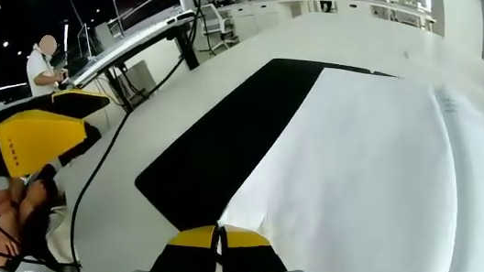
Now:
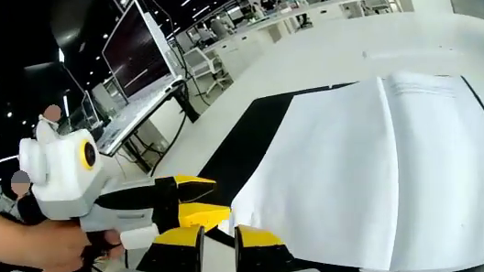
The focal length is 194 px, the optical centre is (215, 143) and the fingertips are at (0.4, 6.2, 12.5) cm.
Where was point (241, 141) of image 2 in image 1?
[252, 101]
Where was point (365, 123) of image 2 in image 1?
[420, 130]
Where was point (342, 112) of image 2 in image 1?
[388, 105]
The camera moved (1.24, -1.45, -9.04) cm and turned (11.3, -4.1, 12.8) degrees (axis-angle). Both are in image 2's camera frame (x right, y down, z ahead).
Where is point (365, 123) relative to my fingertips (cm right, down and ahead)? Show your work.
Match in image 1: (420, 130)
Lens distortion: too large to triangulate
Estimated depth ≈ 19.1 cm
Right of the camera ≈ 19.0 cm
Down from the camera ≈ -2.5 cm
Offset = (right, down, depth) - fingertips = (19.0, -2.5, 19.1) - (0.4, 6.2, 12.5) = (18.6, -8.7, 6.6) cm
Between the fingers? no
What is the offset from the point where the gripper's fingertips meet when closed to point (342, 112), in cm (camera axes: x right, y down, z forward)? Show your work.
Match in image 1: (388, 105)
Lens distortion: too large to triangulate
Estimated depth ≈ 23.8 cm
Right of the camera ≈ 18.6 cm
Down from the camera ≈ -4.6 cm
Offset = (right, down, depth) - fingertips = (18.6, -4.6, 23.8) - (0.4, 6.2, 12.5) = (18.2, -10.8, 11.3) cm
Between the fingers? no
